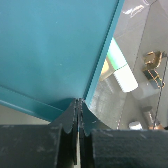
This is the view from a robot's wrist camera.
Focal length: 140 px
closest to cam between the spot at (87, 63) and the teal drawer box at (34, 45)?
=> Closer: the teal drawer box at (34, 45)
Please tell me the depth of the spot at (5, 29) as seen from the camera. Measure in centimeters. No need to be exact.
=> It's 13 cm away.
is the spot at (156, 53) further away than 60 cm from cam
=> No
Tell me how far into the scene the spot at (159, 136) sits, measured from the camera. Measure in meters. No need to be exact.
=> 0.03 m, roughly.
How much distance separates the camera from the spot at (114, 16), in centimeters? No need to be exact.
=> The spot at (114, 16) sits about 19 cm away.
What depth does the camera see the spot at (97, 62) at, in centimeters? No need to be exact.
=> The camera is 17 cm from the spot at (97, 62).
